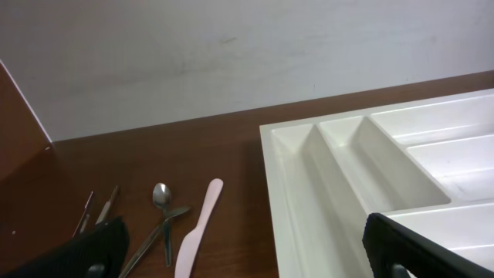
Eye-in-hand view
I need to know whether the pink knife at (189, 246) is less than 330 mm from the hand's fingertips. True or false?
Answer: true
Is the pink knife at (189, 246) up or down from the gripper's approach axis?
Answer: down
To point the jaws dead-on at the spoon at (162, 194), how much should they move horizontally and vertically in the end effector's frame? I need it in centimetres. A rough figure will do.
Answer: 13 to the left / 16 down
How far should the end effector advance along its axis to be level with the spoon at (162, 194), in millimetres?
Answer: 224
